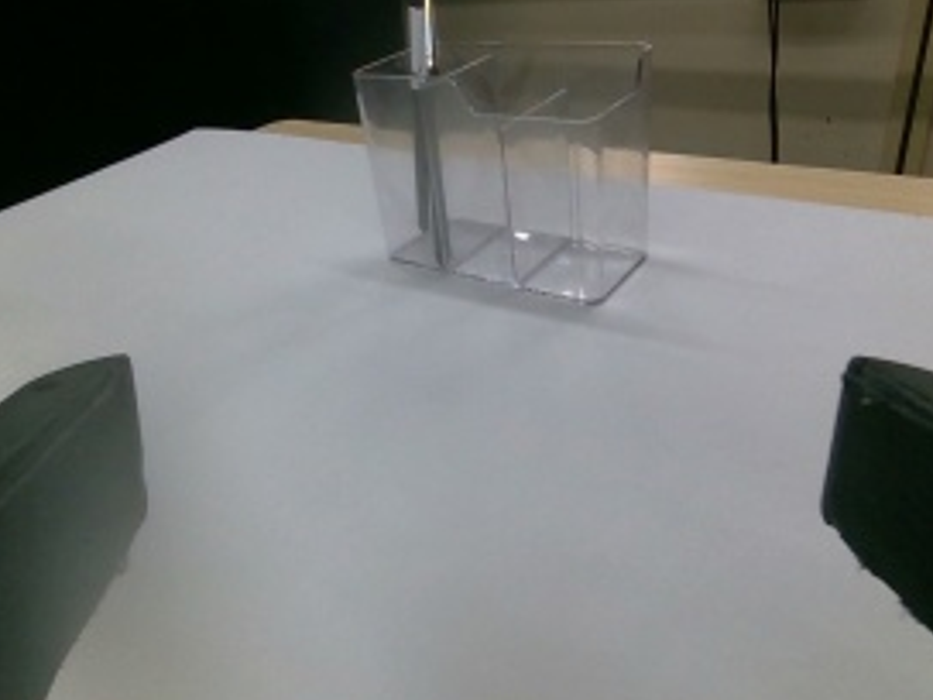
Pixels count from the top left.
Does the organizer surpass 30 centimetres in width? (yes/no)
No
